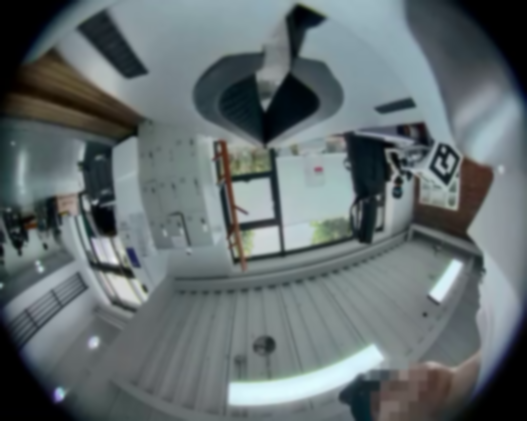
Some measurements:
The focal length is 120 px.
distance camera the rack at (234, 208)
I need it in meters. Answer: 0.66m
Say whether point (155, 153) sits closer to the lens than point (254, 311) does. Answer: yes
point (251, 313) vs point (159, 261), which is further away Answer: point (159, 261)
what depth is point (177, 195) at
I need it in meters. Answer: 1.29m
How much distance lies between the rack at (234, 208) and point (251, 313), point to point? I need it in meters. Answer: 1.76m
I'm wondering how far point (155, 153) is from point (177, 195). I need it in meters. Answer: 0.62m
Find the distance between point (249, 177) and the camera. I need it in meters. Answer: 2.05m
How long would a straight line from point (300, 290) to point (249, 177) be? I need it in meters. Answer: 2.10m
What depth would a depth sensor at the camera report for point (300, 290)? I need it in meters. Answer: 1.87m
